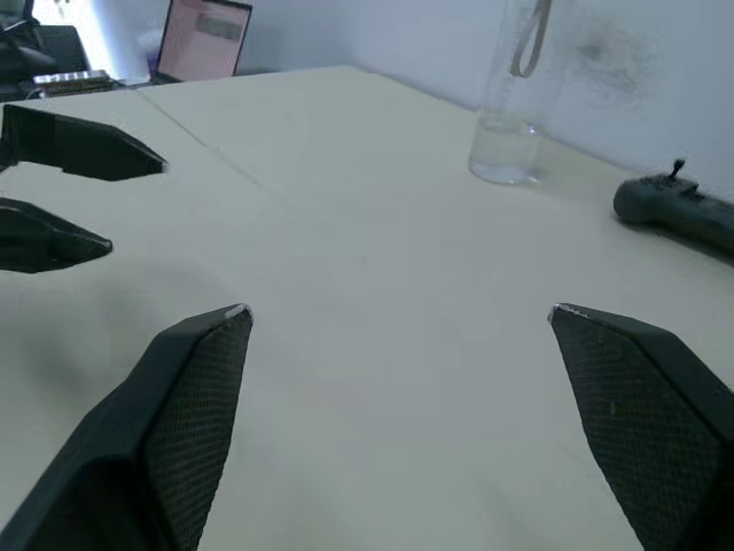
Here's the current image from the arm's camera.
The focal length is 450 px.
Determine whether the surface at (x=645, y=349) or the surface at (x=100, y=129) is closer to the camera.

the surface at (x=645, y=349)

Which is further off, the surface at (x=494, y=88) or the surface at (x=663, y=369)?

the surface at (x=494, y=88)

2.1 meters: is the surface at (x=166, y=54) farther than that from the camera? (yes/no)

no

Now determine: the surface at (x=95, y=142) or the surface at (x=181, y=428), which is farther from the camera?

the surface at (x=95, y=142)

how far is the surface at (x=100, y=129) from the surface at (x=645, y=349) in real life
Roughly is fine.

0.23 meters

